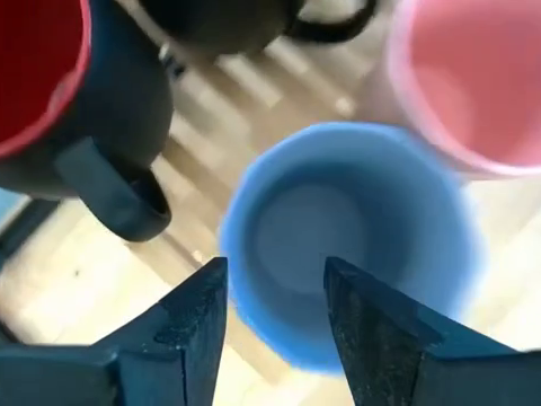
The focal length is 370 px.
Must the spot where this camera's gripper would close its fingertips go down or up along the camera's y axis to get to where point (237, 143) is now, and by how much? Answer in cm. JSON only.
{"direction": "up", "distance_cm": 8.3}

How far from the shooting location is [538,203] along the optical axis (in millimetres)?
402

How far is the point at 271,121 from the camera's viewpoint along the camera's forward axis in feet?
1.280

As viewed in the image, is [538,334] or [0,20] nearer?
[0,20]

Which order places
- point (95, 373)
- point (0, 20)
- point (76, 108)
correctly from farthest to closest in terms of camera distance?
point (0, 20) → point (76, 108) → point (95, 373)

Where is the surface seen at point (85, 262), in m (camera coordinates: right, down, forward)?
(-0.202, 0.064, 0.380)

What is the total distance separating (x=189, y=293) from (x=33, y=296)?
0.394m

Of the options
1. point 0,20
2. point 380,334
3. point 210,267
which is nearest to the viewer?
point 380,334

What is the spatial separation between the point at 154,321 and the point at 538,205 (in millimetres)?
451

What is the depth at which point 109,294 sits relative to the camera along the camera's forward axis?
38.0 cm

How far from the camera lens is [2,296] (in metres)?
0.375

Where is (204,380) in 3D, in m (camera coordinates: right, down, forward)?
(-0.014, 0.037, 0.074)

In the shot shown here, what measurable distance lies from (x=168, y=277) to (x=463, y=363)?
0.361 m

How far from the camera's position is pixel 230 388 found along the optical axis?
1.251ft

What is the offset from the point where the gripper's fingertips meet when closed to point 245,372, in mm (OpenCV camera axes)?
(-29, 160, 273)

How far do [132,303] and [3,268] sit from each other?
0.492ft

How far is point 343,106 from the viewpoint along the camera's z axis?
39.0 cm

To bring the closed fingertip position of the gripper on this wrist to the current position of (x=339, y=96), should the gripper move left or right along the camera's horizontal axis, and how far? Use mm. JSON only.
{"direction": "right", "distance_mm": 71}

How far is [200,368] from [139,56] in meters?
0.124

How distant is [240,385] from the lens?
0.382 m

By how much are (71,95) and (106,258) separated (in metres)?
0.307

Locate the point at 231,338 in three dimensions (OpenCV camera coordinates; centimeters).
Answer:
(-4.2, 14.4, 38.3)

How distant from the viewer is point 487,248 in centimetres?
39.8

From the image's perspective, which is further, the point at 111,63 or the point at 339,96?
the point at 339,96

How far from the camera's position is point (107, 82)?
4.93 inches

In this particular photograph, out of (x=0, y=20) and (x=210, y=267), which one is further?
(x=0, y=20)

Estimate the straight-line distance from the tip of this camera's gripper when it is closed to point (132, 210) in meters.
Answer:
0.059
